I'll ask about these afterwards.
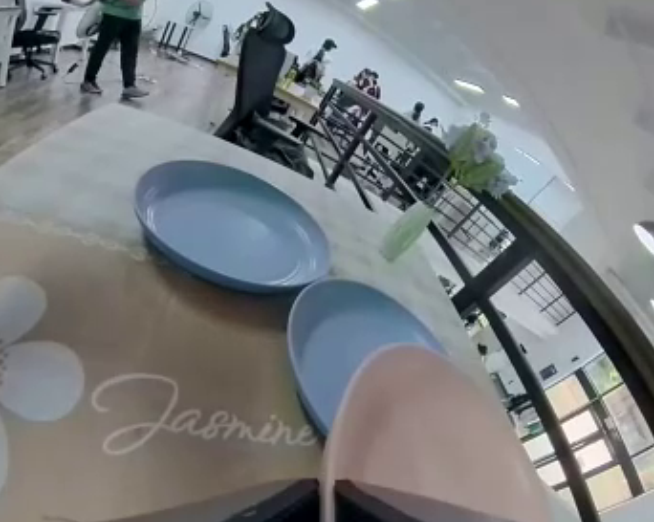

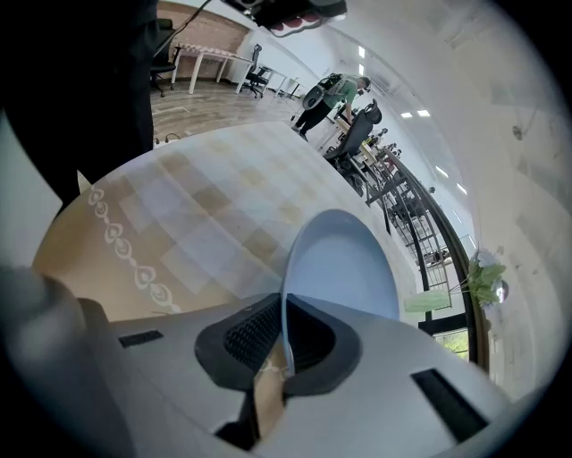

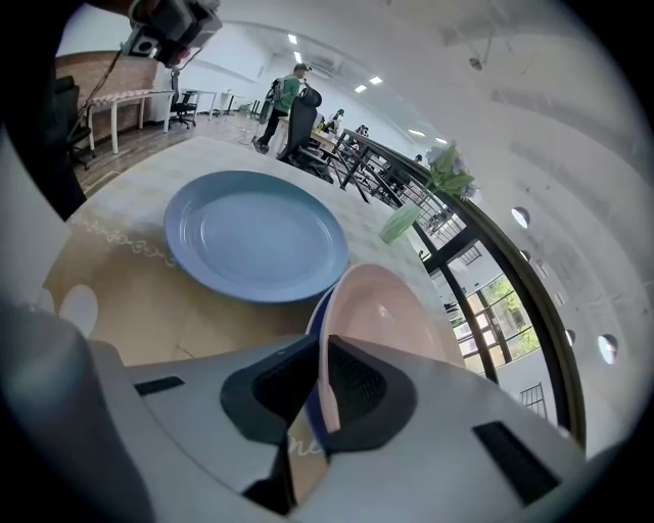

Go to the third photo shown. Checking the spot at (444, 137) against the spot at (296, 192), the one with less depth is the spot at (296, 192).
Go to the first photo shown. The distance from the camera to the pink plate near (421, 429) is 0.16 m.
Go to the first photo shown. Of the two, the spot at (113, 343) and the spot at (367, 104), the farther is the spot at (367, 104).
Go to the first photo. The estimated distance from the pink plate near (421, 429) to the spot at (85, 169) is 0.47 m.
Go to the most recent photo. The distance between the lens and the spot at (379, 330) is 0.17 m.
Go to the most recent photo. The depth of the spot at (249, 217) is 0.22 m.
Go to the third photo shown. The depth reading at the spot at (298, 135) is 1.14 m.
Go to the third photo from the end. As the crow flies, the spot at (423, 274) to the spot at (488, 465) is 0.51 m.
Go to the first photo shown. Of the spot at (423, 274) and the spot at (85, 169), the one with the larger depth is the spot at (423, 274).
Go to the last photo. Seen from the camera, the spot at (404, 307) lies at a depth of 0.20 m.
